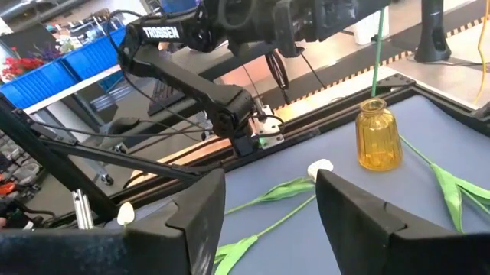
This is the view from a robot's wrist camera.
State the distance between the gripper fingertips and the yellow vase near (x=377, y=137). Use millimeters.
313mm
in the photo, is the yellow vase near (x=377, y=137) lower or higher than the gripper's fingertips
higher
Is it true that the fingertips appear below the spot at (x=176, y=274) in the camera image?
no
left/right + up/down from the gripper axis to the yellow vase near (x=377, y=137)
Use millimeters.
178mm right, then 70mm down
